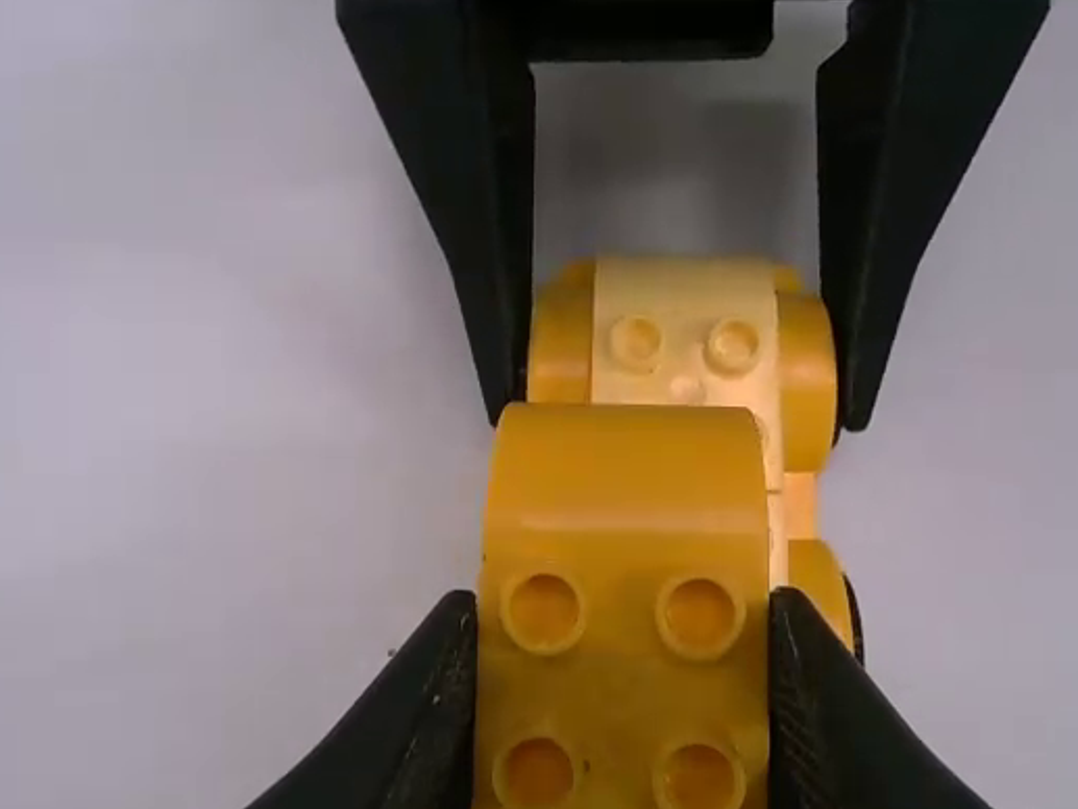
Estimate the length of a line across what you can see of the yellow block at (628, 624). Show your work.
Actual size: about 3.0 cm
Opposite edges: (480, 621), (765, 627)
Apparent size = sqrt((765 - 480)^2 + (627 - 621)^2) = 285 px
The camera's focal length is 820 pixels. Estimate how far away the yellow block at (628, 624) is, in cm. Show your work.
Distance = focal length * actual size / apparent size = 820 * 3.0 / 285 = 8.6 cm
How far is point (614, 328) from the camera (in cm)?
13.6
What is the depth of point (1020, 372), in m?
0.175
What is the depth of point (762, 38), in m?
0.158
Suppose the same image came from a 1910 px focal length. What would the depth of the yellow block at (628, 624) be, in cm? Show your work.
Distance = focal length * actual size / apparent size = 1910 * 3.0 / 285 = 20.1 cm
